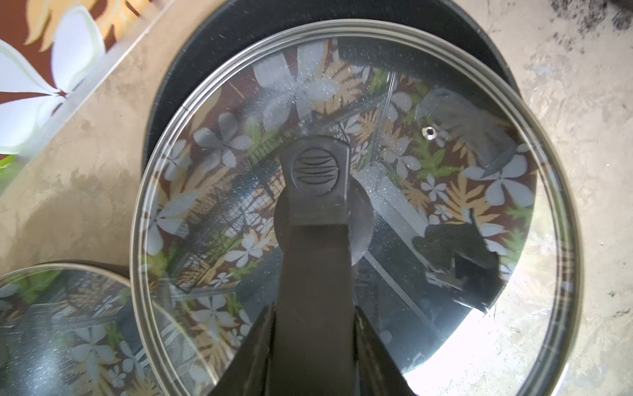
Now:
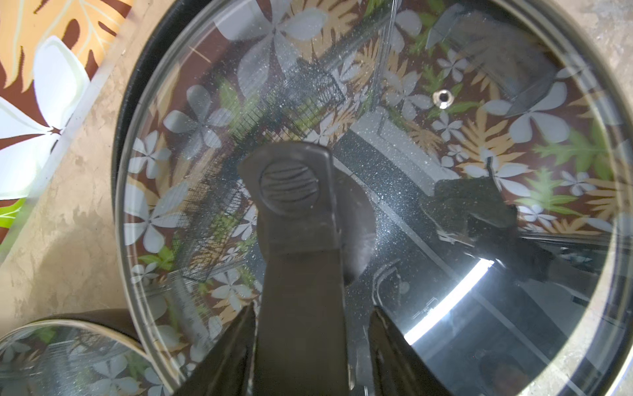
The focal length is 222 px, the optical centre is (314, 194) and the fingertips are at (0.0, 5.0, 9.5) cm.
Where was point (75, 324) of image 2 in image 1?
[80, 267]
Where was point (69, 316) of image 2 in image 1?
[74, 261]
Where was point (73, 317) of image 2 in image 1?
[78, 261]
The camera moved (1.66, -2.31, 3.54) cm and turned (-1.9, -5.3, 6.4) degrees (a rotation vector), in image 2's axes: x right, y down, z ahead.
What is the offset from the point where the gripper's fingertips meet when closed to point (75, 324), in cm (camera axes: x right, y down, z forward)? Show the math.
Same point in image 1: (80, 267)
Lens distortion: small
With the camera's turn undone = (80, 267) rotated by (1.9, 5.3, -6.4) degrees = (130, 275)
Shift in x = 130 - 75 = 55 px
Pixels from centre = 130 - 314 = -184 px
Depth = (focal length * move right - pixels from centre * move ahead) / shift = (222 * 1.66 - (-184) * 3.54) / 55 = (368.52 - (-651.36)) / 55 = 1019.88 / 55 = 18.5 cm
Right of the camera: about -20.0 cm
Down from the camera: about 10.2 cm
Offset = (right, down, depth) - fingertips = (-20.0, 10.2, 18.5) - (0.0, 5.0, 9.5) = (-20.0, 5.2, 9.0) cm
Between the fingers? no
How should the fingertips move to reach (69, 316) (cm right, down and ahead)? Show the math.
Same point in image 1: (74, 261)
Lens distortion: small
With the camera's turn undone = (74, 261) rotated by (1.9, 5.3, -6.4) degrees = (124, 270)
Shift in x = 124 - 69 = 55 px
Pixels from centre = 124 - 314 = -190 px
Depth = (focal length * move right - pixels from centre * move ahead) / shift = (222 * 1.66 - (-190) * 3.54) / 55 = (368.52 - (-672.6)) / 55 = 1041.12 / 55 = 18.9 cm
Right of the camera: about -20.9 cm
Down from the camera: about 9.8 cm
Offset = (right, down, depth) - fingertips = (-20.9, 9.8, 18.9) - (0.0, 5.0, 9.5) = (-20.9, 4.8, 9.4) cm
Between the fingers? no
